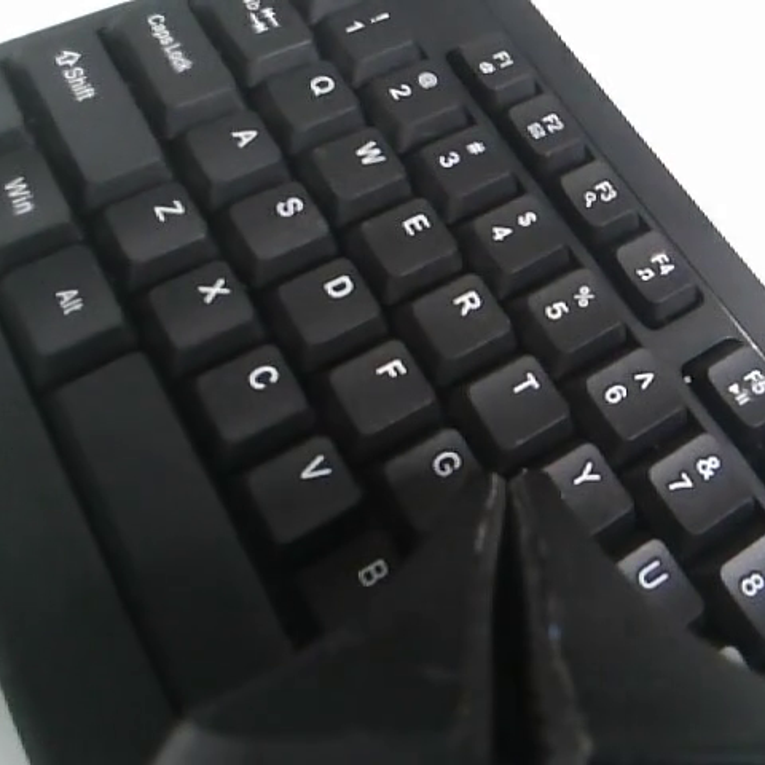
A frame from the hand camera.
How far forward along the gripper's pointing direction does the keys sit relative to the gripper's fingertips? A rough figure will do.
3cm.
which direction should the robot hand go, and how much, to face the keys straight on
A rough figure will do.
3cm to the left, then 3cm up.
